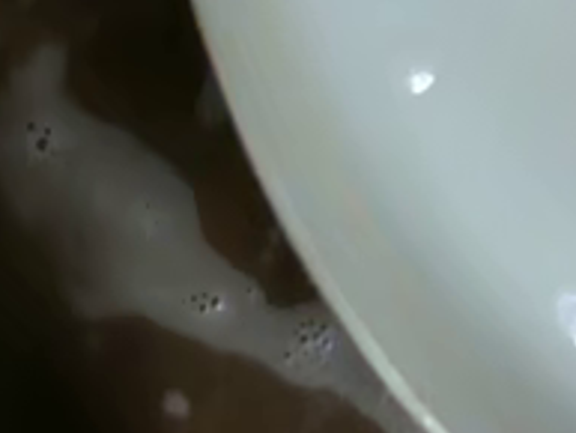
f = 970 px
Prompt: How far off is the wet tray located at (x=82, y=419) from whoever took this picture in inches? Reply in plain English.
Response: The range from the camera to the wet tray located at (x=82, y=419) is 4.3 inches.

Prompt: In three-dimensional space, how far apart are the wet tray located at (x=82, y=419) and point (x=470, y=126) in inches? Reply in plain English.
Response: The Euclidean distance from the wet tray located at (x=82, y=419) to point (x=470, y=126) measures 2.0 inches.

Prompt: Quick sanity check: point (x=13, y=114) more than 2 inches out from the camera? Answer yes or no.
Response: yes

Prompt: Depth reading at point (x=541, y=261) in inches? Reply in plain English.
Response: In camera coordinates, point (x=541, y=261) has a depth of 4.2 inches.

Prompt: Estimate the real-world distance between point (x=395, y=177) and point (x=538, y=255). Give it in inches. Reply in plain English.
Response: distance from point (x=395, y=177) to point (x=538, y=255) is roughly 0.6 inches

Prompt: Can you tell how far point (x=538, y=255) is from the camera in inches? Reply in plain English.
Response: Point (x=538, y=255) appears at a camera distance of 4.2 inches.

